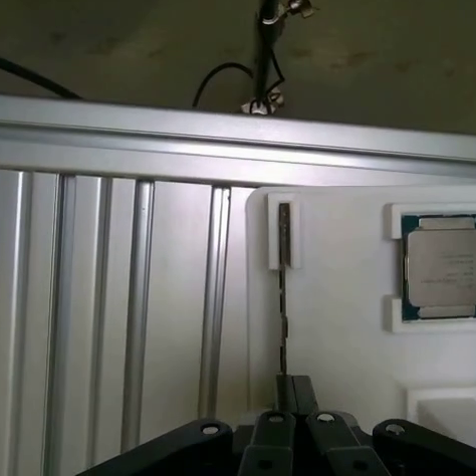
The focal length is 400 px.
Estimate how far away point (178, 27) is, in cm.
104.9
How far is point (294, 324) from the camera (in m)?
0.204
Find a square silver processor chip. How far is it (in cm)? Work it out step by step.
Location: (448, 269)
Edges: (448, 230), (448, 306)
Span in the image = 306 - 230 = 76 px
Real span ≈ 3.8 cm
Distance = focal length · real span / span in the image = 400 · 3.8 / 76 = 20.0 cm
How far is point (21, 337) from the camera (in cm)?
20.5
